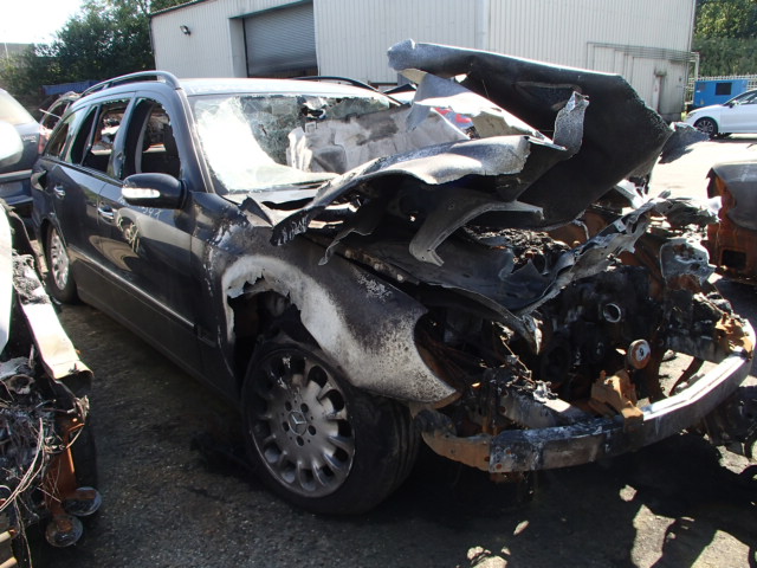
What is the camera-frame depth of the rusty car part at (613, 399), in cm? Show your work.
Edges: (589, 400), (638, 400)
Actual size across the view ≈ 12.8 cm
Apparent size = 638 - 589 = 49 px
Focal length ≈ 610 px
Distance from the camera = focal length · actual size / apparent size = 610 · 12.8 / 49 = 159.3 cm
